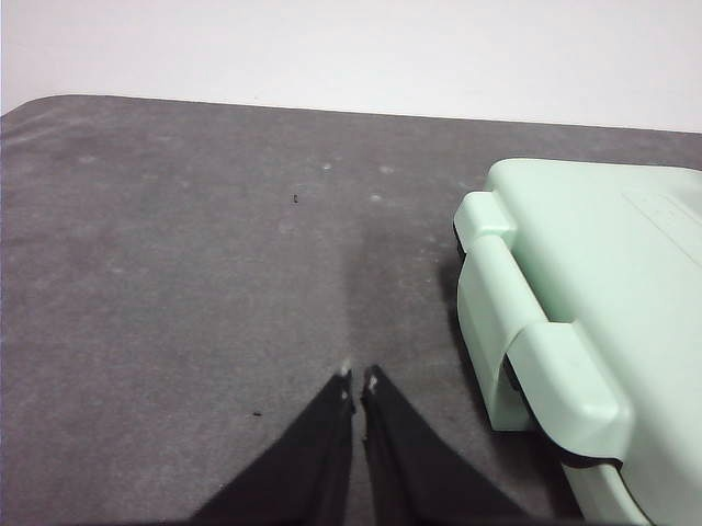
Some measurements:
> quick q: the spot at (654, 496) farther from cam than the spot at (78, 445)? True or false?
False
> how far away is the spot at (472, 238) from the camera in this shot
28.3 centimetres
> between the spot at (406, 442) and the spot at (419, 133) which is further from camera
The spot at (419, 133)
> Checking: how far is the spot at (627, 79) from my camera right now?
68.6 centimetres
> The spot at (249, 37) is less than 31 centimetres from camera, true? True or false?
False
